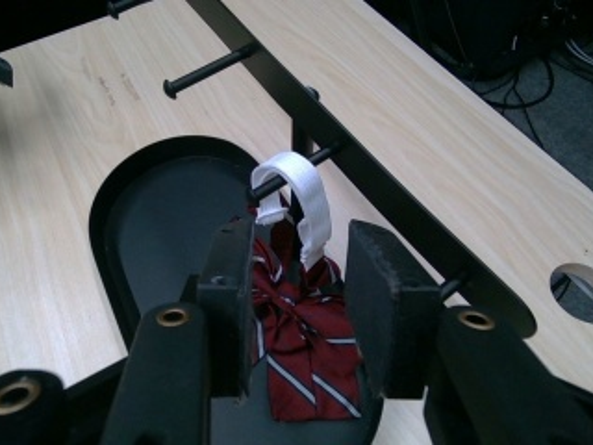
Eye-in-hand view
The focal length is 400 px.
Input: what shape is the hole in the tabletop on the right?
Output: round
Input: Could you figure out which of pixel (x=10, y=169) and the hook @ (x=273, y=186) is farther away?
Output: pixel (x=10, y=169)
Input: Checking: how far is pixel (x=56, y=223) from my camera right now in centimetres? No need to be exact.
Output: 34 cm
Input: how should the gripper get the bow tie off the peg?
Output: grip gently, slide loop off peg's free end
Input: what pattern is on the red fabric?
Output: It has light diagonal stripes with dark edging.
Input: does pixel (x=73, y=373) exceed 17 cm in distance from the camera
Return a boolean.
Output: true
